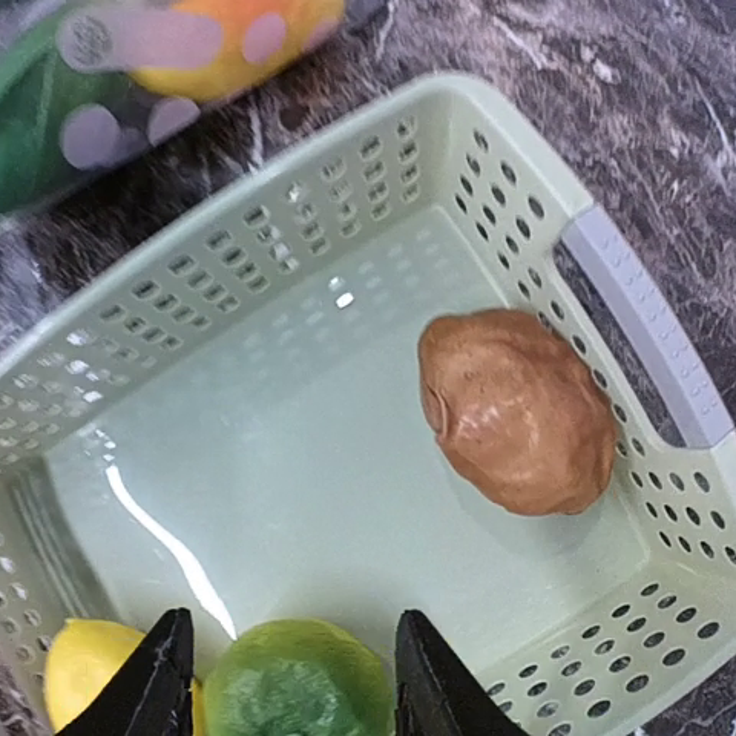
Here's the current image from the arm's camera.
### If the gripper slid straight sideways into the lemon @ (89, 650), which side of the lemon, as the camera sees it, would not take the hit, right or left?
left

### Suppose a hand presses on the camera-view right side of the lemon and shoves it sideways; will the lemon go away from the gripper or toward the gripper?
away from the gripper

